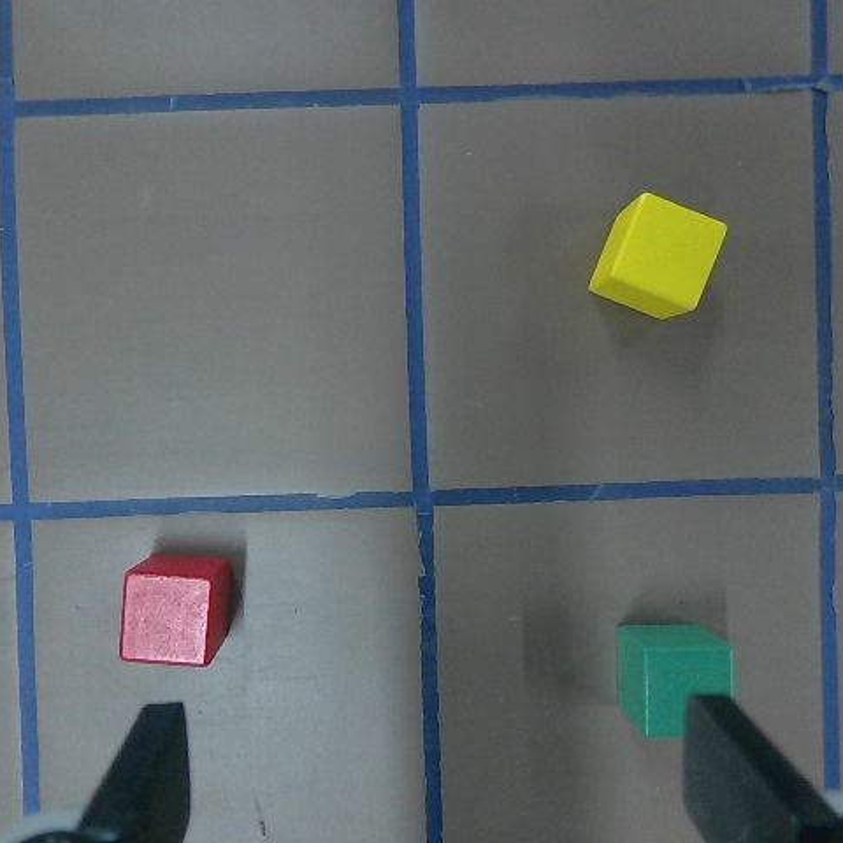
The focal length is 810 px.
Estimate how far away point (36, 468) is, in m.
0.48
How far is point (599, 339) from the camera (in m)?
0.48
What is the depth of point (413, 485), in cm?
48.3
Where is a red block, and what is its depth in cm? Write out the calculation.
Pixel: (176, 596)
Endpoints: (124, 607), (229, 613)
Size in pixels = sqrt((229 - 124)^2 + (613 - 607)^2) = 105 px
Actual size ≈ 6.0 cm
Distance = focal length * actual size / size in pixels = 810 * 6.0 / 105 = 46.3 cm
